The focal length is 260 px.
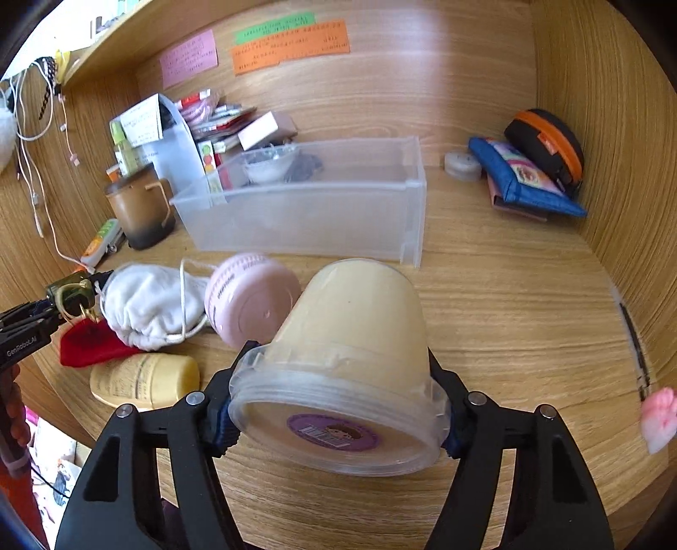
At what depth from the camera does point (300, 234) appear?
232 millimetres

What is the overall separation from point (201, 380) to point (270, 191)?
15.6 cm

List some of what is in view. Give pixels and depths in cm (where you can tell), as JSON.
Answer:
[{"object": "pink round jar", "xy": [250, 296], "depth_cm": 14.1}, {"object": "cream plastic cup", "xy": [351, 339], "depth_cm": 7.4}, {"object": "blue pouch", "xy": [525, 178], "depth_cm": 21.9}, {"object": "clear plastic bin", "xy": [305, 207]}, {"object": "red pouch", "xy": [89, 343]}, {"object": "yellow bottle", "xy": [144, 377], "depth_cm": 13.1}]

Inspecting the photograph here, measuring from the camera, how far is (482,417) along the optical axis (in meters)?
0.06

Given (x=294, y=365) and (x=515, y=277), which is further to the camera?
(x=515, y=277)

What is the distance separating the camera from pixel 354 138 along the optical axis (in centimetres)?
39.9

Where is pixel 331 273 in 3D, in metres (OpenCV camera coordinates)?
(-0.001, -0.003, 0.106)

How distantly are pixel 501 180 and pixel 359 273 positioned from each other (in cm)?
25.0

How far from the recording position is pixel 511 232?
241 mm

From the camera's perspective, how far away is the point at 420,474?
10.1 cm

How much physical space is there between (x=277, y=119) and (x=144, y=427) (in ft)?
1.36

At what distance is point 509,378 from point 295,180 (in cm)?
35.3

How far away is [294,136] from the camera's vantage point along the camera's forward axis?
1.351ft

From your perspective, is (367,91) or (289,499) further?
(367,91)

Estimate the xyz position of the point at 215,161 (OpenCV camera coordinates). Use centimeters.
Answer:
(-18.6, -18.8, 35.2)

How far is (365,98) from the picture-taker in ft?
1.15

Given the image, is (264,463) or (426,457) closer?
(426,457)

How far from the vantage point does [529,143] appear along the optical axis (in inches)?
9.04
